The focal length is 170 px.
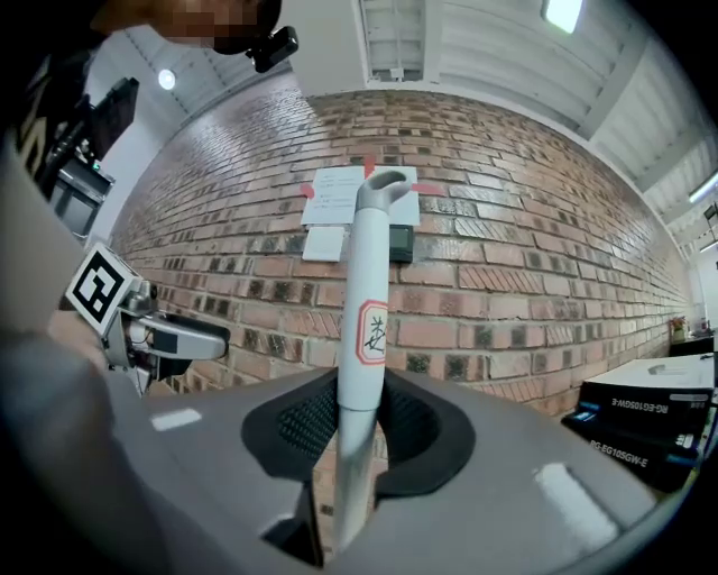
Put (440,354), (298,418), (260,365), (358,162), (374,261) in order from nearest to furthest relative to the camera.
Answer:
(298,418) → (374,261) → (440,354) → (260,365) → (358,162)

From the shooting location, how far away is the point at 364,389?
0.263 feet

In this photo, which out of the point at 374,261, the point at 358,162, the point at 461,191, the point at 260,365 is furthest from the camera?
the point at 358,162

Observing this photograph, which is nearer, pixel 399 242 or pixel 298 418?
pixel 298 418

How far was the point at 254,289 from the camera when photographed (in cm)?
38.0

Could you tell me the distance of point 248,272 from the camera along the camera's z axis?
39.6cm

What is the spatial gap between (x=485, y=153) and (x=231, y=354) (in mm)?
970

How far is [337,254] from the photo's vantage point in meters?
0.37

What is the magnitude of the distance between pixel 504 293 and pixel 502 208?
240 millimetres

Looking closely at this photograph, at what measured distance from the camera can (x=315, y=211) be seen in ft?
1.36

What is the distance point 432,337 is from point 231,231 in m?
0.62

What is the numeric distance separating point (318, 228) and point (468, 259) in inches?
13.89

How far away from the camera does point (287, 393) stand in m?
0.06

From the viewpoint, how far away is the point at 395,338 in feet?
1.03

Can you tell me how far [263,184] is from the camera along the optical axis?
48.3 centimetres

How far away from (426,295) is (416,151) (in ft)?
1.50

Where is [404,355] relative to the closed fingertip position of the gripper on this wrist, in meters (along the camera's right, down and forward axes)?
(0.086, 0.081, 0.198)

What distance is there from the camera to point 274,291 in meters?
0.37

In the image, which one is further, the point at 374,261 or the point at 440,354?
the point at 440,354

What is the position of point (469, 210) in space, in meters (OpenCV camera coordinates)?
(0.267, -0.186, 0.366)

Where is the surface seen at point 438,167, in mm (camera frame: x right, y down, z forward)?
(219, -340, 415)

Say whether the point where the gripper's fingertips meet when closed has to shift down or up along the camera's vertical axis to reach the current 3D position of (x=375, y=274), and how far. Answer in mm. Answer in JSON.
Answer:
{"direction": "up", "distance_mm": 59}

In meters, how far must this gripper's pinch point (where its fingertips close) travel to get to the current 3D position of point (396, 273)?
0.27

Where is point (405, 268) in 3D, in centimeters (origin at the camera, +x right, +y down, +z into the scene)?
(8.9, -3.3, 34.7)

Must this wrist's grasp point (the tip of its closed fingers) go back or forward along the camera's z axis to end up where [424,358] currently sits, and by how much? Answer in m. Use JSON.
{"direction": "forward", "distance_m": 0.192}

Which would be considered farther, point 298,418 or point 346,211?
point 346,211
